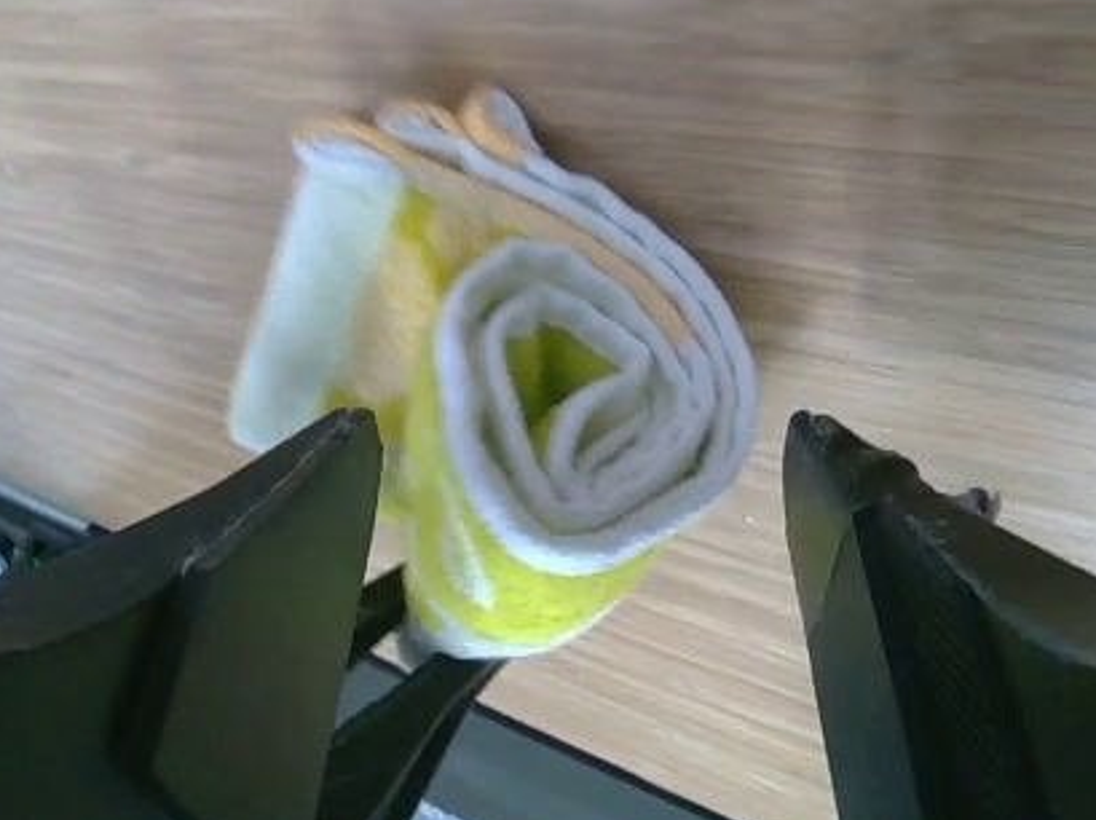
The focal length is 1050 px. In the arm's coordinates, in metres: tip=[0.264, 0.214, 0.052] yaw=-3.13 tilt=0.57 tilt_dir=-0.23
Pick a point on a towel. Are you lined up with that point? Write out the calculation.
Towel: at (548, 360)
Going straight down, the gripper lands at: (682, 299)
Error right in the picture ≈ -0.018 m
Error up in the picture ≈ -0.014 m
Picture right, in the arm's axes = (cos(yaw), sin(yaw)) = (cos(-3.13), sin(-3.13)) = (-1.000, -0.012)
Picture up, in the arm's axes = (-sin(yaw), cos(yaw)) = (0.012, -1.000)
Move = error right * picture right + error up * picture up = -0.018 * (-1.000, -0.012) + (-0.014) * (0.012, -1.000) = (0.018, 0.014) m
Goal = tip + move = (0.264, 0.214) + (0.018, 0.014) = (0.282, 0.228) m
Distance to move = sqrt(0.018^2 + 0.014^2) = 0.023 m
Lined up (within 0.02 m)? 0.023 >= 0.02, so no
